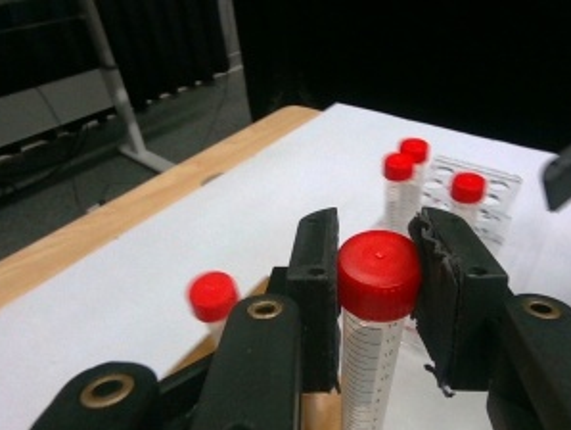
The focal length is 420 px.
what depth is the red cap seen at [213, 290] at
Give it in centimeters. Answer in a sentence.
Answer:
Along the camera's viewing axis, the red cap seen at [213, 290] is 17.7 centimeters out.
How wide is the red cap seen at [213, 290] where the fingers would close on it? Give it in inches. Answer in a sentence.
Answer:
The red cap seen at [213, 290] is roughly 0.7 inches across.
